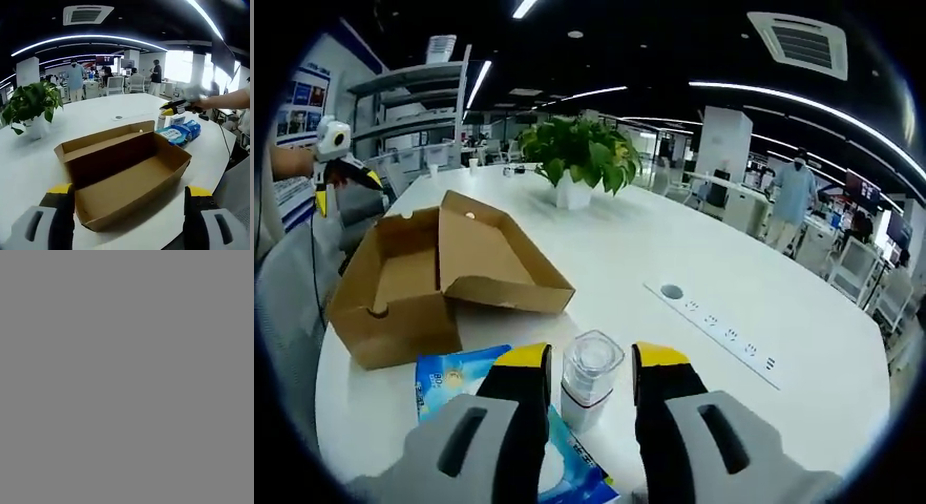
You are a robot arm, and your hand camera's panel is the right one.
What's the z-distance of the blue soft pack near [448, 380] from the camera?
A. 2.3 ft
B. 1.3 ft
C. 0.8 ft
D. 0.4 ft

D.

how far away is the spot at pixel [727, 312] from the camera in this shot
A. 4.4 ft
B. 1.0 ft
C. 2.1 ft

B.

The spot at pixel [778, 231] and the spot at pixel [779, 289]: which is further from the camera?
A. the spot at pixel [779, 289]
B. the spot at pixel [778, 231]

B.

